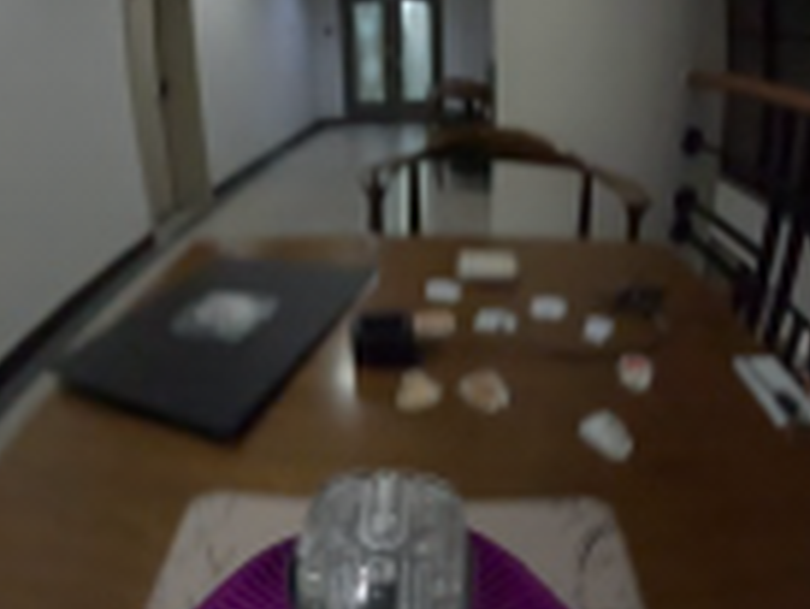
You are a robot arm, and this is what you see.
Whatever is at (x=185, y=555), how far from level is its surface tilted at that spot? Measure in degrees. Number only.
0
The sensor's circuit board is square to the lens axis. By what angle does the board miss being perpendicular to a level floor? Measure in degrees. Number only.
27
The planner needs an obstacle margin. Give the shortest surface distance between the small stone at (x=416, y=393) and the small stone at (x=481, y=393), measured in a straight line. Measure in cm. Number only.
1.9
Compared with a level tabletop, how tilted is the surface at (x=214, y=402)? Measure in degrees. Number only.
1
